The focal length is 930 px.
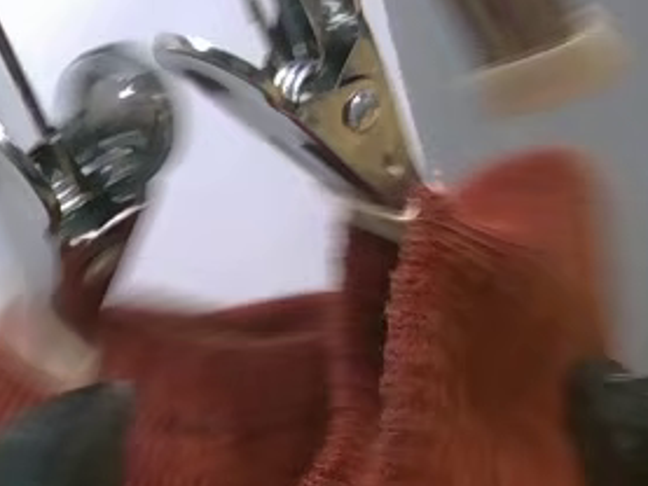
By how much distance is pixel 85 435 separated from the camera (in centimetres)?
8.5

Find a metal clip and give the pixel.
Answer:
(324, 96)

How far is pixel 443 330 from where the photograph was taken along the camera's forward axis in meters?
0.099

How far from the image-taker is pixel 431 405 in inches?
4.03

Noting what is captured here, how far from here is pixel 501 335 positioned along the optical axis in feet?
0.323
